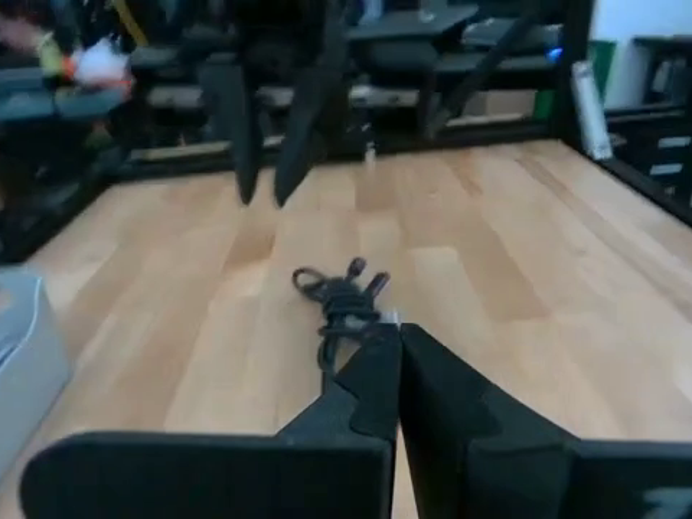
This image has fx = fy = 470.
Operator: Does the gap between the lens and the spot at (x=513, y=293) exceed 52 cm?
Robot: nope
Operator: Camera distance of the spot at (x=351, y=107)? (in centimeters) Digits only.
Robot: 29.7
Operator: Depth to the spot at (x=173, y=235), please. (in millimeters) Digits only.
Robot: 604
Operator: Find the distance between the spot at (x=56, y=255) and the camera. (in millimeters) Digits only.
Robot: 589
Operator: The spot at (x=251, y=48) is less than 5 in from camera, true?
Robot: nope
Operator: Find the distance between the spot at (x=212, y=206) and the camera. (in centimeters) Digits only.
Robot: 68.1
